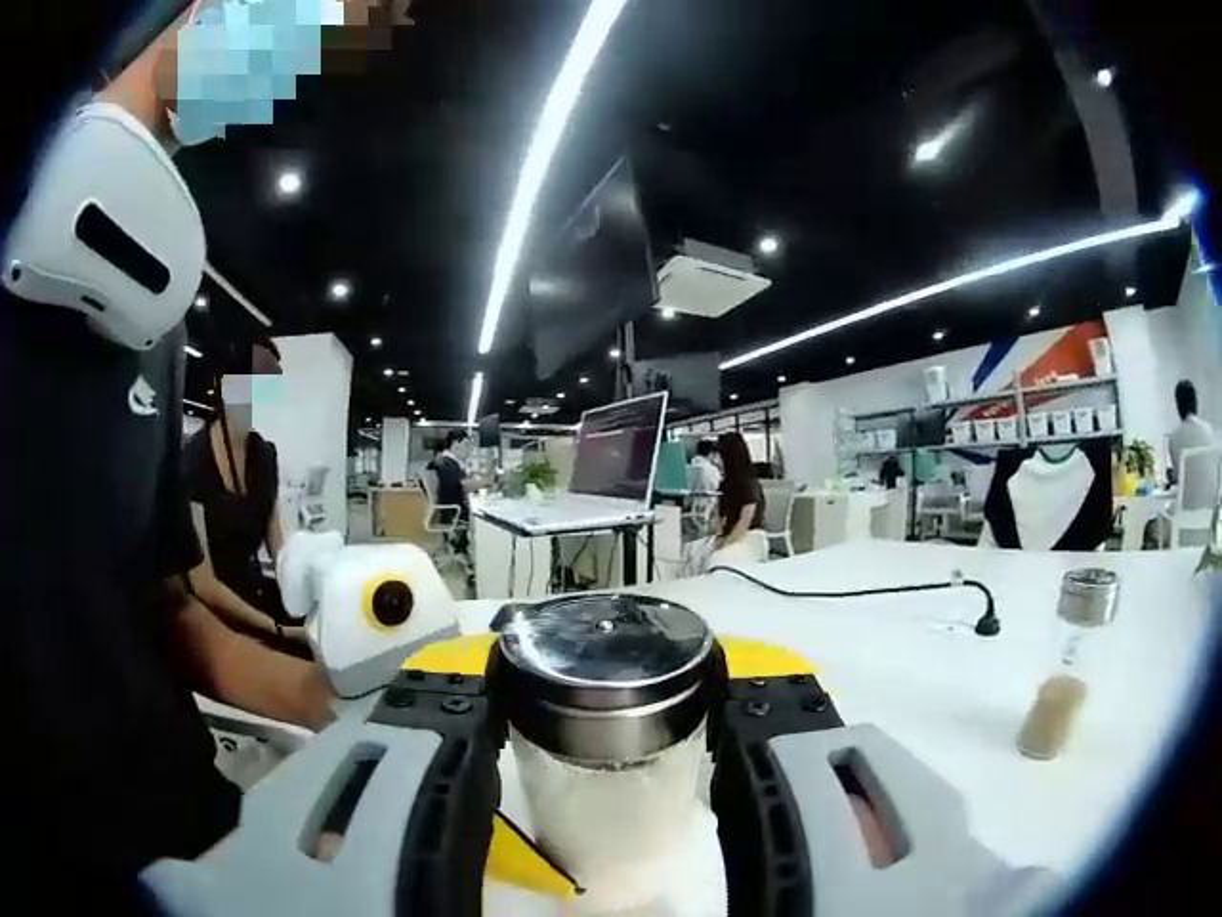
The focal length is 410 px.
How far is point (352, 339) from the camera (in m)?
4.517
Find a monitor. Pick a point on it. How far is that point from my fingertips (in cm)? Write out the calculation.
Where the fingertips would meet: pixel (640, 623), depth ≈ 12.8 cm
Monitor: pixel (617, 434), depth ≈ 91.0 cm
Forward = object depth - fingertip depth = 91.0 - 12.8 = 78.2 cm
Right of the fingertips ≈ 1.4 cm
Down from the fingertips ≈ -10.9 cm
Straight-line distance = √(forward² + right² + down²) = √(78.2² + 1.4² + (-10.9)²) = 79.0 cm
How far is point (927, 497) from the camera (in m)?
3.242
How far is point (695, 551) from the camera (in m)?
2.331
